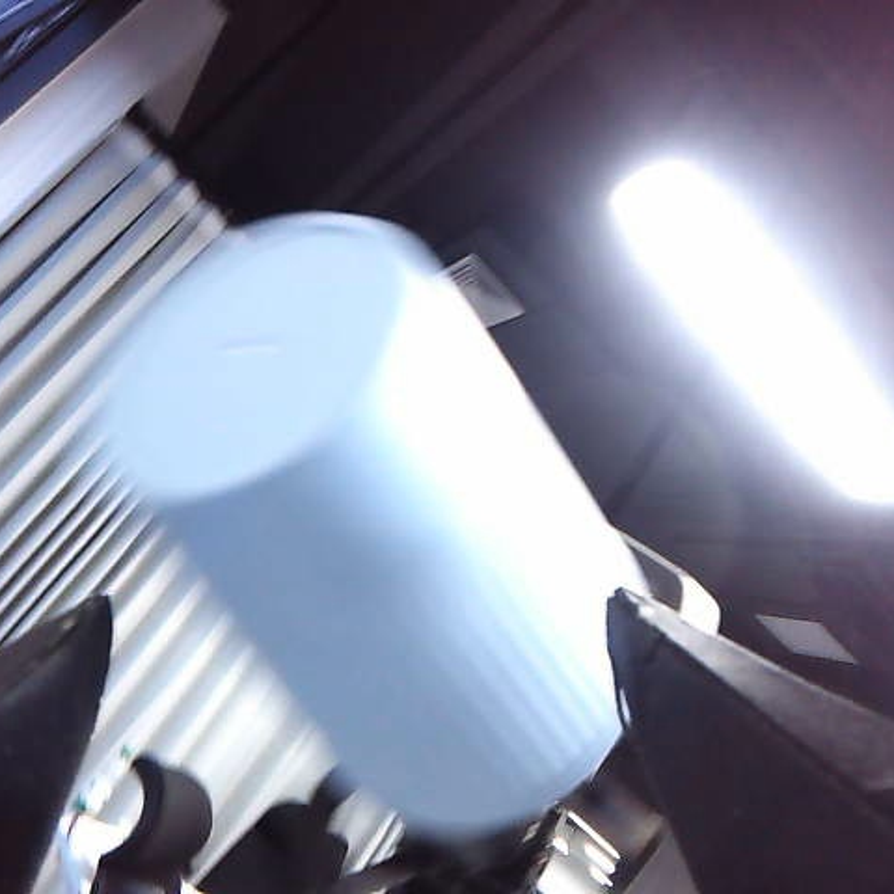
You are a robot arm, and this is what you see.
Q: What is the fingertip distance to the pale cup at column 347, row 505, in mm? Leave out the unit.
A: 22
